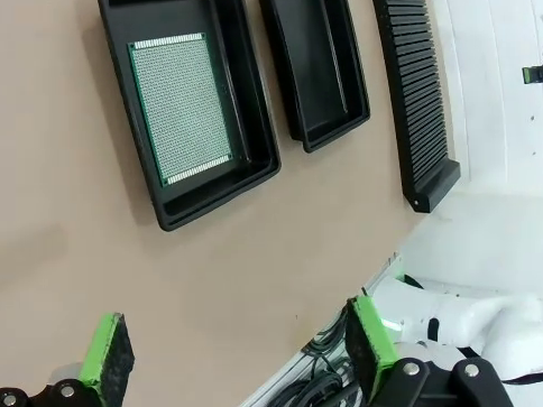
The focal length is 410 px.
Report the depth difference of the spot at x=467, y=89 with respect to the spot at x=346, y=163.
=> Around 1075 mm.
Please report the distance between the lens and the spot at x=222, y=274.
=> Around 376 mm.
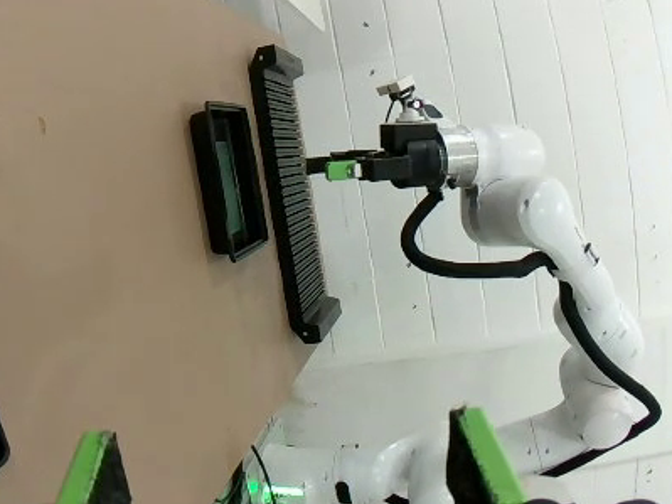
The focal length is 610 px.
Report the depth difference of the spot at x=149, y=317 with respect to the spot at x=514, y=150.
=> Around -265 mm.
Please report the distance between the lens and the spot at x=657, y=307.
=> Around 1975 mm.
